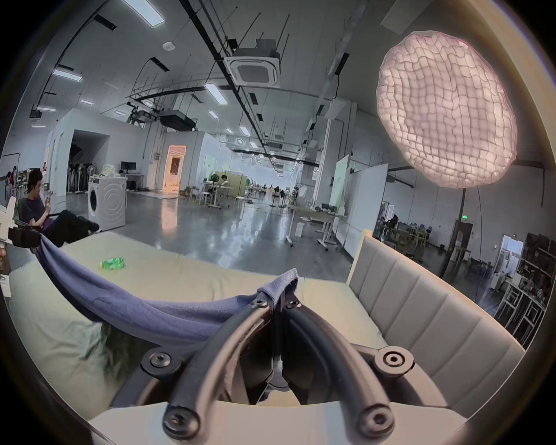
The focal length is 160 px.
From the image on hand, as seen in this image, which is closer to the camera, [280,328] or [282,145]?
[280,328]

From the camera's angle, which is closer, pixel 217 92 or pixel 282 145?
pixel 217 92

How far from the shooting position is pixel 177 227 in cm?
286.7

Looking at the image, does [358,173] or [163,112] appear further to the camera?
[163,112]

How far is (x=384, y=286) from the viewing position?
0.634 meters

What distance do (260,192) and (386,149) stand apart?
20.455 feet

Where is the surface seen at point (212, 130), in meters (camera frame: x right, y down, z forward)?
(-3.051, -4.242, 6.436)

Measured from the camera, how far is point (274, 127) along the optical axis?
6.909m

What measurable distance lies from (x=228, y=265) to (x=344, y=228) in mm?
2765

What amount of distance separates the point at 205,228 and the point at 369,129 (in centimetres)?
710.0

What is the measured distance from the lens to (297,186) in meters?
7.005

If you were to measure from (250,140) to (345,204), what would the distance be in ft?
18.226

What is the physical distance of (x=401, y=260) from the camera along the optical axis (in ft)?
1.925

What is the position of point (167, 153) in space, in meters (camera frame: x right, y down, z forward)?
(-4.986, -3.117, 5.871)

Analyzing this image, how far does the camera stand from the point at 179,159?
619.3cm

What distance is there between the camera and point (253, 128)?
6.916 meters

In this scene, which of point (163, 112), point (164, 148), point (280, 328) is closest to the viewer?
point (280, 328)

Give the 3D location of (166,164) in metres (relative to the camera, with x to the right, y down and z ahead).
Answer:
(-5.015, -2.637, 5.991)

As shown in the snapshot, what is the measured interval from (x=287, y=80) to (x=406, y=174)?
7207mm

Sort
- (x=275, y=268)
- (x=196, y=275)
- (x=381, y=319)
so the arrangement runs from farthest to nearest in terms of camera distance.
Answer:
(x=275, y=268)
(x=196, y=275)
(x=381, y=319)

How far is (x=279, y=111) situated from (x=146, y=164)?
6.205 m

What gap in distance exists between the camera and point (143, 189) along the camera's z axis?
5482 millimetres

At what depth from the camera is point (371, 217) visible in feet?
8.079
